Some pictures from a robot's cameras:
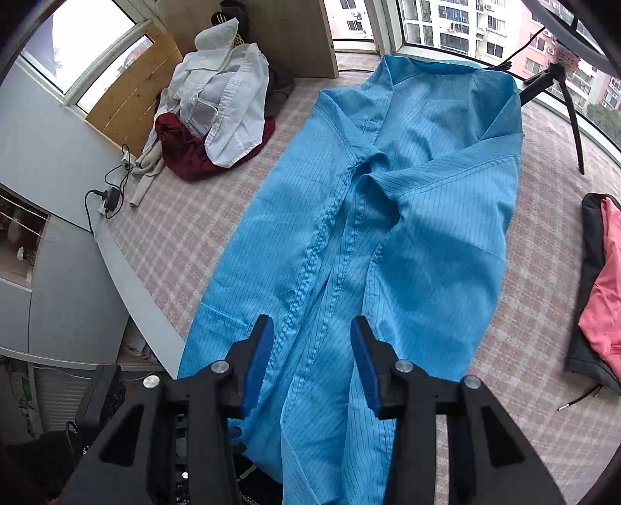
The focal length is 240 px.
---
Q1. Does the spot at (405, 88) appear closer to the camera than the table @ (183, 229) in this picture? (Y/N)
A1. Y.

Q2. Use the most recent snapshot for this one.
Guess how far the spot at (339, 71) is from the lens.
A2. Around 38.1 cm.

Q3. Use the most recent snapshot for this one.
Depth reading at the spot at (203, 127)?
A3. It's about 36.4 cm away.

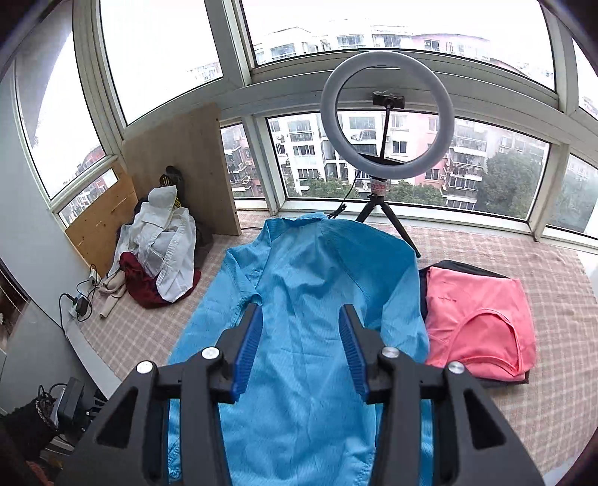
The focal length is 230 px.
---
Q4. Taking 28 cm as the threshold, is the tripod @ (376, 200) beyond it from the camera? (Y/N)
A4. Y.

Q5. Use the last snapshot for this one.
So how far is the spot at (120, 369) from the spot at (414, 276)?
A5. Around 70.0 cm.

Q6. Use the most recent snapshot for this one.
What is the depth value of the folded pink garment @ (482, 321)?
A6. I'd estimate 25.9 cm.

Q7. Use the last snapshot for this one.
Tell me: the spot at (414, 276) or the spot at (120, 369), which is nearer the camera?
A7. Looks like the spot at (414, 276).

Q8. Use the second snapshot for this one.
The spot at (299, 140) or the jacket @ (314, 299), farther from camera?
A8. The spot at (299, 140).

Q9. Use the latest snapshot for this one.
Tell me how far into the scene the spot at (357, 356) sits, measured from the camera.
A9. The spot at (357, 356) sits about 8.1 cm away.

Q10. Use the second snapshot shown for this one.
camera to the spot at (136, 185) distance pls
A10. 80.1 cm from the camera.

